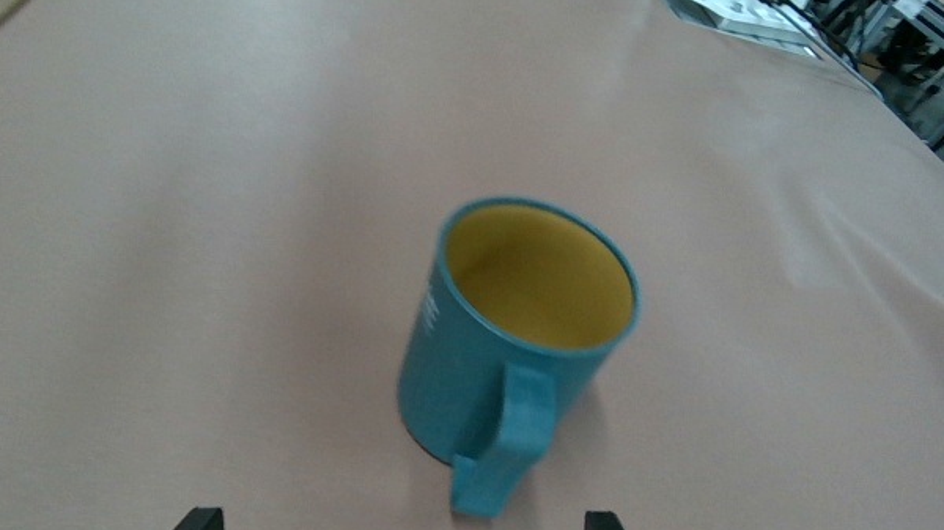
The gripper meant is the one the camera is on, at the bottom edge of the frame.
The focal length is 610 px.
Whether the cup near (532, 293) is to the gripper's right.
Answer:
Yes
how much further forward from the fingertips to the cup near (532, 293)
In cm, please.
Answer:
12.3 cm
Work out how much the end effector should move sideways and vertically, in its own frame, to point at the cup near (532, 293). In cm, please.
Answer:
Right: 5.0 cm / up: 5.1 cm
